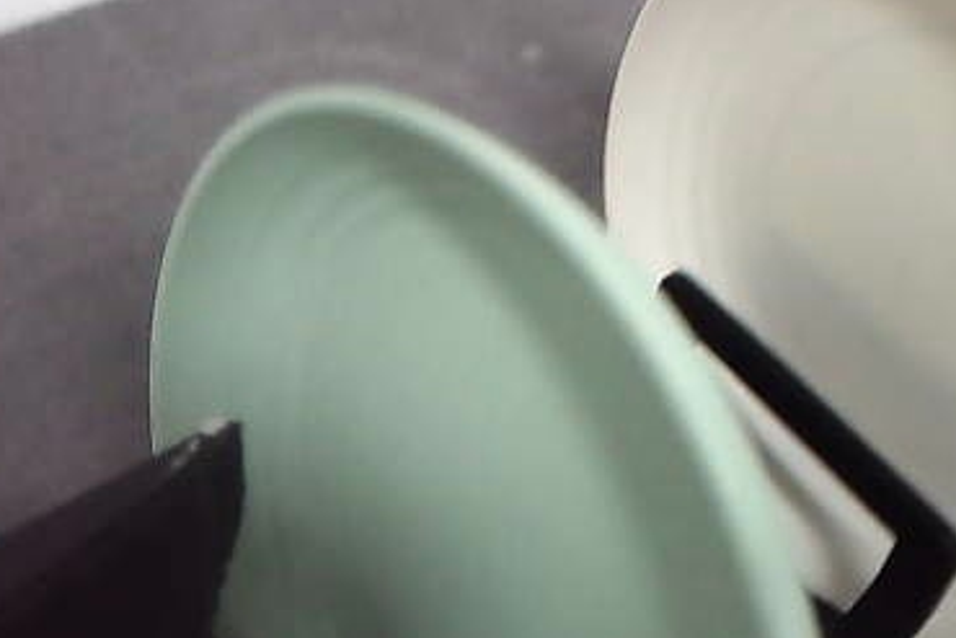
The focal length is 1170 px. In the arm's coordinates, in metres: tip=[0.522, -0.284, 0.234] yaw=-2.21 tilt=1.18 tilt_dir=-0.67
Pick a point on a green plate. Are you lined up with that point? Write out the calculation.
Green plate: pixel (512, 610)
Where the gripper would land if it went straight down: below the picture
Gap right in the picture ≈ -0.020 m
Gap up in the picture ≈ 0.042 m
Picture right, in the arm's axes = (cos(yaw), sin(yaw)) = (cos(-2.21), sin(-2.21)) = (-0.597, -0.803)
Picture up, in the arm's axes = (-sin(yaw), cos(yaw)) = (0.803, -0.597)
Move = gap right × picture right + gap up × picture up = -0.020 × (-0.597, -0.803) + 0.042 × (0.803, -0.597) = (0.046, -0.009) m
Goal = tip + move = (0.522, -0.284) + (0.046, -0.009) = (0.568, -0.293) m
Distance to move = √(0.046² + (-0.009)²) = 0.047 m
Lined up (within 0.02 m)? 0.047 ≥ 0.02, so no
